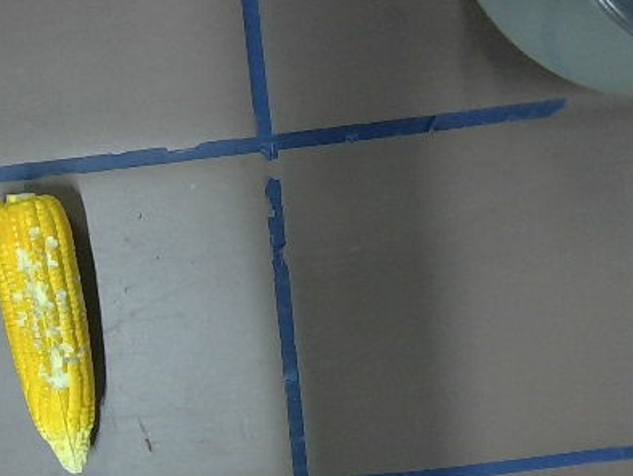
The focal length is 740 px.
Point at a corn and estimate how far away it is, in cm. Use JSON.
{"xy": [29, 243], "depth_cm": 43.1}
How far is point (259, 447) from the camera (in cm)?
51.1
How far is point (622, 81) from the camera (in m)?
0.378
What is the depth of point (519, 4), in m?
0.373
